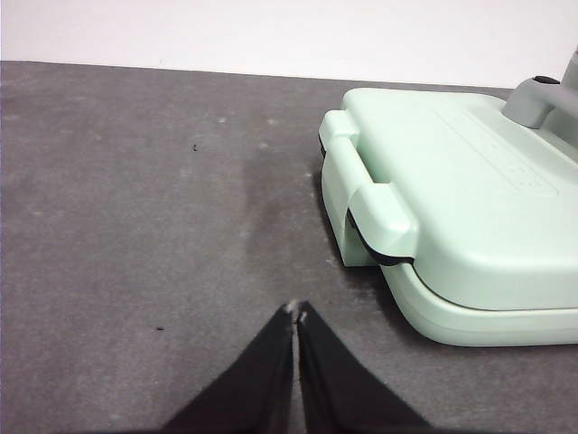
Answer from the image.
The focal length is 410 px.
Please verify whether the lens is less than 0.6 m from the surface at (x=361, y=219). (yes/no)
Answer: Yes.
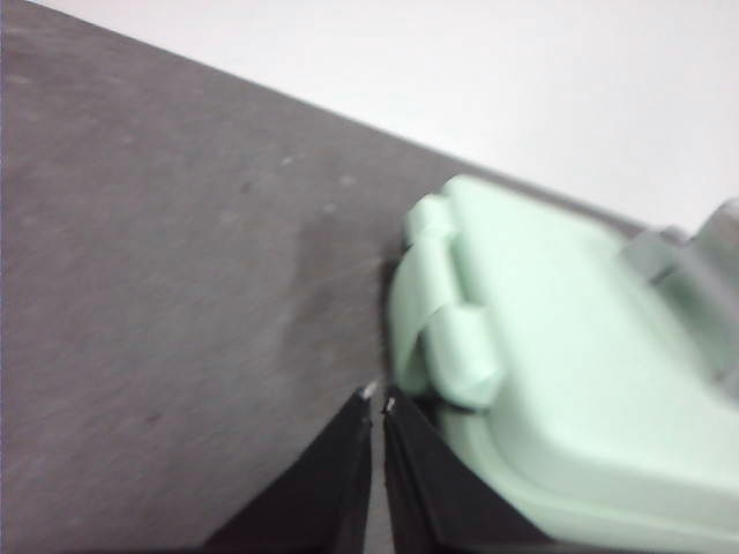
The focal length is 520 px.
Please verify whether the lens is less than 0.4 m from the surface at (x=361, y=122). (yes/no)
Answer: No.
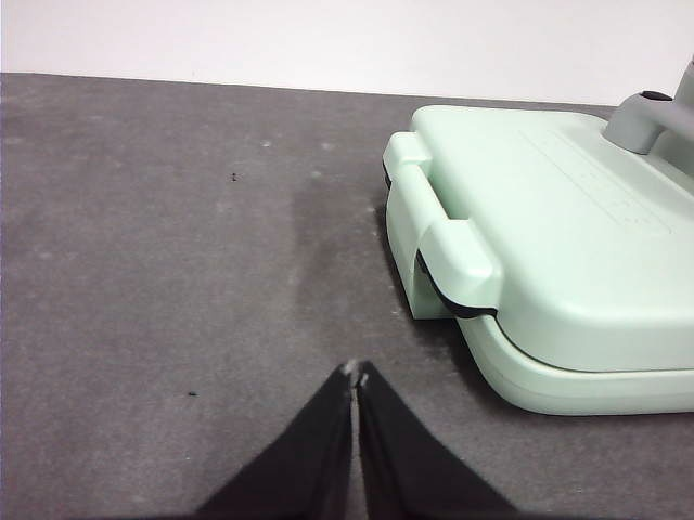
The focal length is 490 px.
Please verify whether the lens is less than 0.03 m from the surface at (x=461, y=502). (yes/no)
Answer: No.
